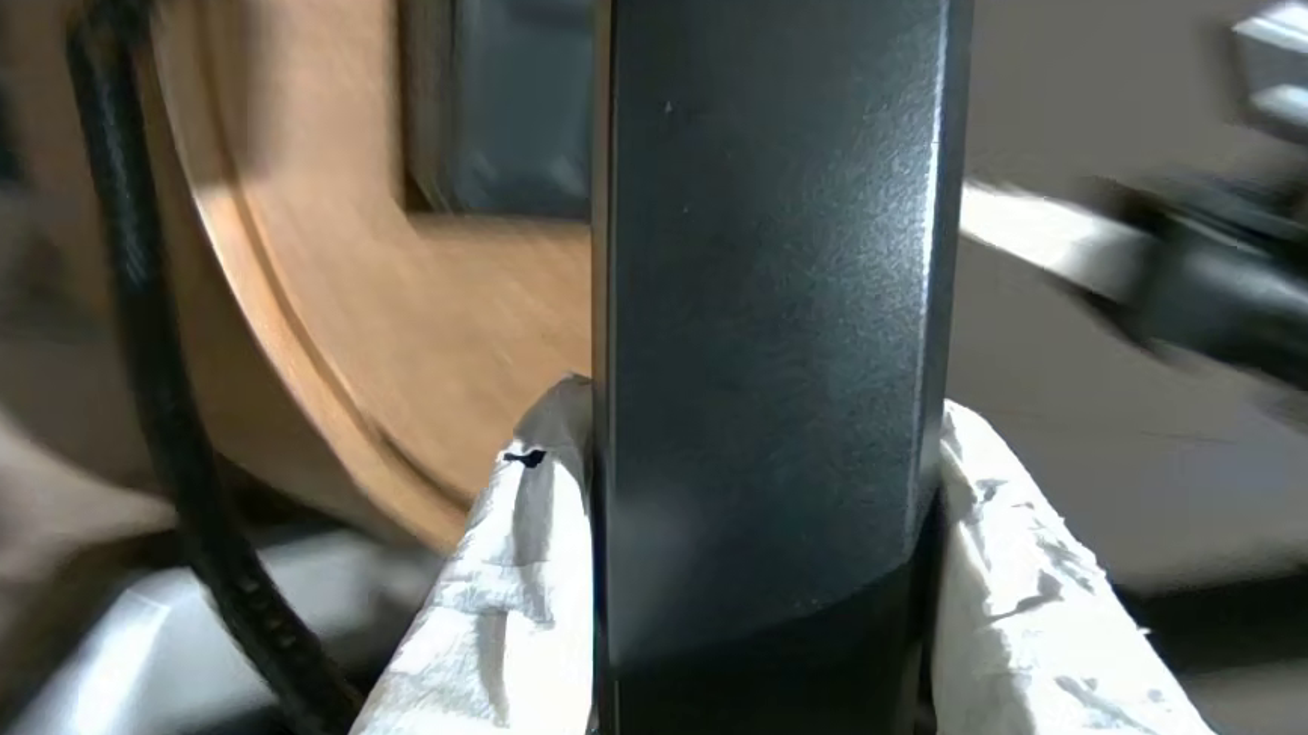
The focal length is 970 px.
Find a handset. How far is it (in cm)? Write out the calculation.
Pixel: (770, 284)
Edge pixels: (599, 421), (936, 436)
Apparent span = sqrt((936 - 599)**2 + (436 - 421)**2) = 337 px
Physical span ~ 4.0 cm
Distance = focal length * physical span / apparent span = 970 * 4.0 / 337 = 11.5 cm
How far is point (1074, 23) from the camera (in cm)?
87.2
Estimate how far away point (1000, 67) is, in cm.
92.5
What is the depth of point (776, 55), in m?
0.105
